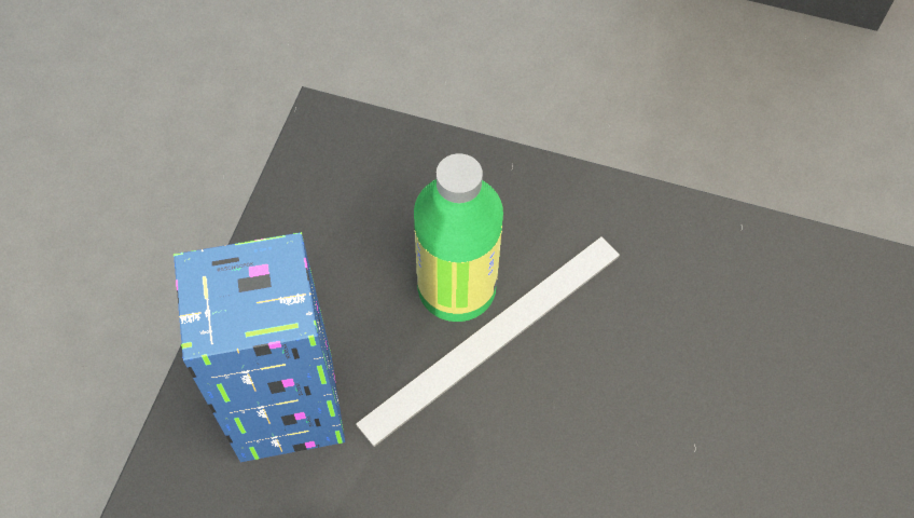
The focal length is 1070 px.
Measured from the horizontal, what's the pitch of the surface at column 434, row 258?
90 degrees.

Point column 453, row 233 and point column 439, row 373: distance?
13.3 cm.

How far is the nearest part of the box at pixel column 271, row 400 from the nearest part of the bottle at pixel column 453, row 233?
8.1 cm.

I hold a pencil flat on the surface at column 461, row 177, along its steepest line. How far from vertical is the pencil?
90 degrees.

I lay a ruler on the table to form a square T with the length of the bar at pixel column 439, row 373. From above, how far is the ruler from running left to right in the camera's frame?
49 degrees.

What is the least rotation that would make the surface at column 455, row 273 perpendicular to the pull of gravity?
90 degrees.

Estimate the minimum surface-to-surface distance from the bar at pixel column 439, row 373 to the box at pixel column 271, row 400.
1.0 cm.

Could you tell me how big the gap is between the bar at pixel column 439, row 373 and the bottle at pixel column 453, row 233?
1.0 cm.

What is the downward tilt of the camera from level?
62 degrees.

